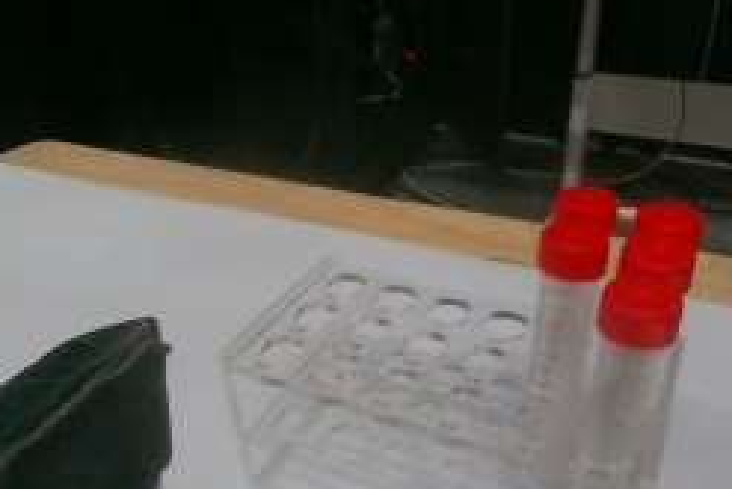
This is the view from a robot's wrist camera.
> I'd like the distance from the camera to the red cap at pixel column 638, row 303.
0.163 m
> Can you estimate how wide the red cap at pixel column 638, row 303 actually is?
0.021 m
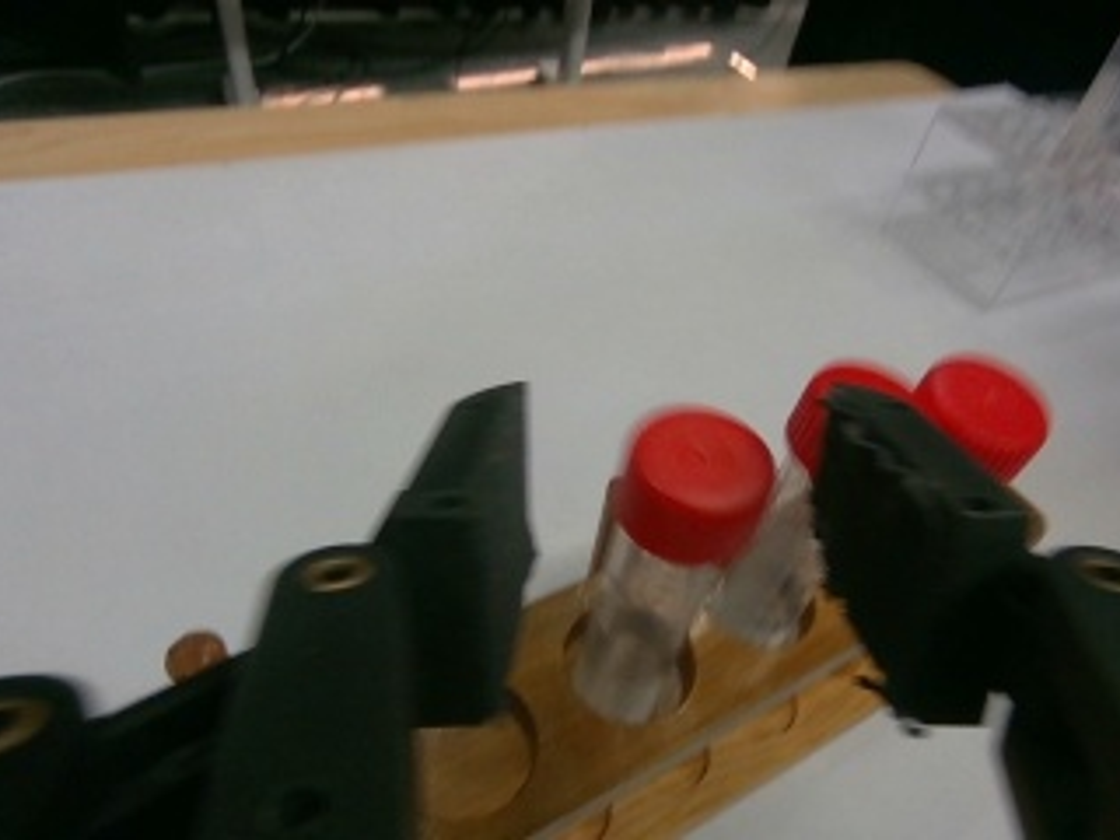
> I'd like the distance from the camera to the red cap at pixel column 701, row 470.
0.092 m
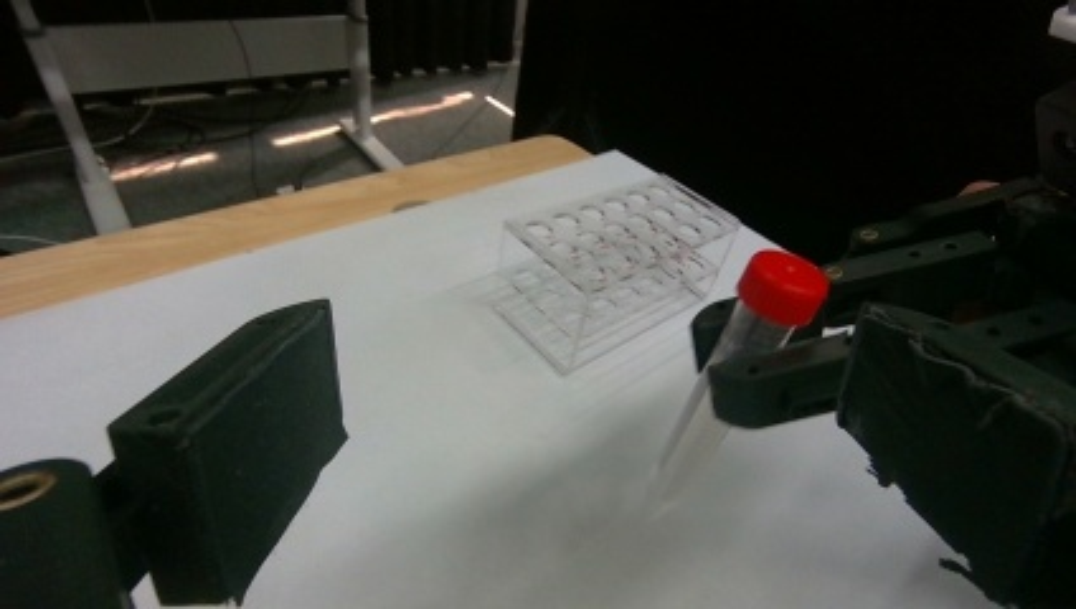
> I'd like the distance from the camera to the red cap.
0.138 m
